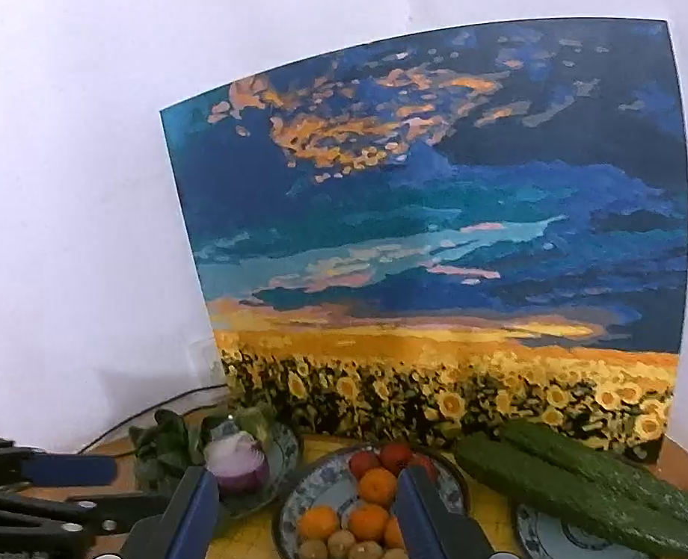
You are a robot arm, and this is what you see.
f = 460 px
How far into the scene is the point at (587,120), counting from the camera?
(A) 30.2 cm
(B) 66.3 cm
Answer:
A
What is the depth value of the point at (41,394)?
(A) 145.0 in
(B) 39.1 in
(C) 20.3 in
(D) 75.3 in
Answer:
C
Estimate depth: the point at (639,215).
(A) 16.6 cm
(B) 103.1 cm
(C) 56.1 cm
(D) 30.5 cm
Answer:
D
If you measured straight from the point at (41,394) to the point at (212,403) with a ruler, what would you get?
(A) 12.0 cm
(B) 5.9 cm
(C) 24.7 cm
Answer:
C
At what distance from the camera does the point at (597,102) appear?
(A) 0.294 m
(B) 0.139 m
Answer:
A
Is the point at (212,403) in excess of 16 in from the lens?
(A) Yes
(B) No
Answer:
A
